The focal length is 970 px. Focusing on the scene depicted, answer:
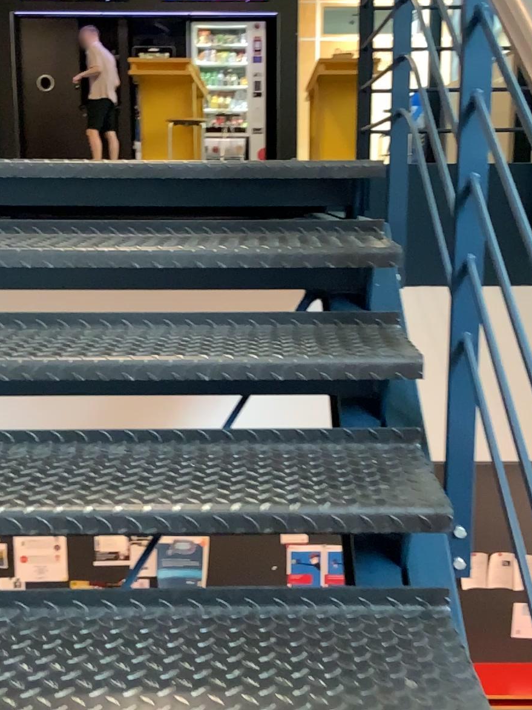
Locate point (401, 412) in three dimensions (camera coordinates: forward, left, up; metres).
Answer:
(1.83, -0.26, -0.11)

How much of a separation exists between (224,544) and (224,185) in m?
0.90

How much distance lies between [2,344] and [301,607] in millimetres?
756

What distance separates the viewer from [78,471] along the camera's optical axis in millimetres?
1577

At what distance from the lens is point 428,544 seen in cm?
154

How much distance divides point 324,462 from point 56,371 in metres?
0.52

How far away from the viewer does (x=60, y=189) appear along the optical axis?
90.8 inches

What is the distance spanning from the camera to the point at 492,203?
1.57 meters

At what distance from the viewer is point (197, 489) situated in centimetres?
151

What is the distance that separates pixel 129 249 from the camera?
2.14 metres

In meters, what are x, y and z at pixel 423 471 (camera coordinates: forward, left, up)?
(1.61, -0.26, -0.19)

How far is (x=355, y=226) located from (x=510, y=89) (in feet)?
2.33

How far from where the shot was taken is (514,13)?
85 centimetres

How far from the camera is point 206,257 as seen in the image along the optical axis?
6.92ft

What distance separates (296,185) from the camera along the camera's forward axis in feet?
7.62

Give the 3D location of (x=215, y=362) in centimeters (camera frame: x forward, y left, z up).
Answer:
(174, 9, -1)

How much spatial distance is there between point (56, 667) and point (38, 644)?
0.07m
